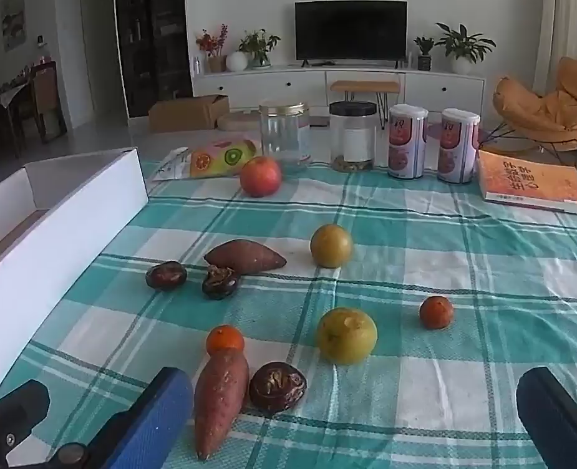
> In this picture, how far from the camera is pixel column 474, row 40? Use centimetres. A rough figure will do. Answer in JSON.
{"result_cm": 239}
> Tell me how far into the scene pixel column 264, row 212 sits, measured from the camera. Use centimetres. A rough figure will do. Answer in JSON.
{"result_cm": 57}
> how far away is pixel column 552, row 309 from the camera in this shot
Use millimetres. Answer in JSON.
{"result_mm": 332}
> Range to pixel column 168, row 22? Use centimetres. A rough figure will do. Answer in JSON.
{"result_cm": 294}
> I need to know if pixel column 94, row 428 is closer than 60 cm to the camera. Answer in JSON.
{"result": true}
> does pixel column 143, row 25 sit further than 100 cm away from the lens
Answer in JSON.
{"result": true}
